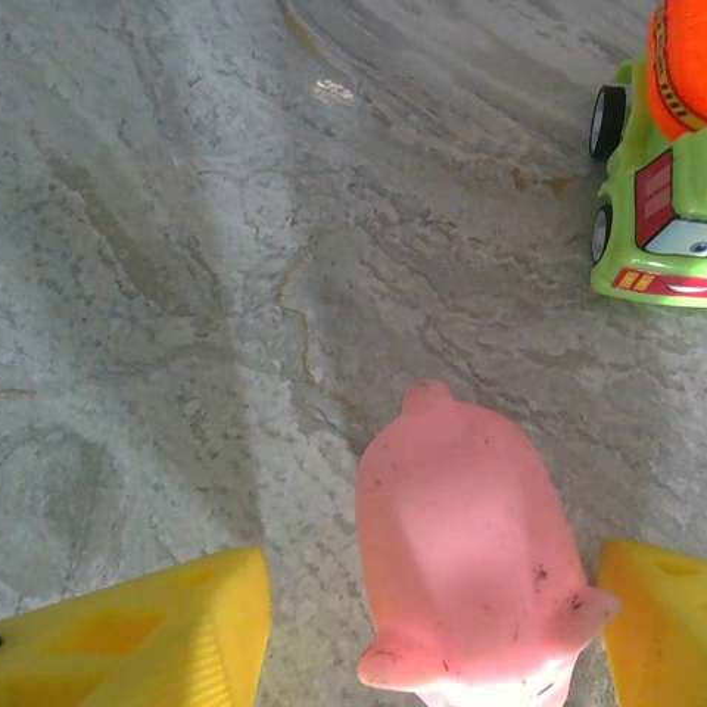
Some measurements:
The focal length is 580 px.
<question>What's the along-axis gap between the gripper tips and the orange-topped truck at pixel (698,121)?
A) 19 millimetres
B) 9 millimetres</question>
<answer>A</answer>
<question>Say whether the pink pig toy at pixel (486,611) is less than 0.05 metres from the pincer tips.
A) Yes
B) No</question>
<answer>A</answer>
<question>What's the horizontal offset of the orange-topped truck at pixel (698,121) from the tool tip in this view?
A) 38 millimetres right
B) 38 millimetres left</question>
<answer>A</answer>
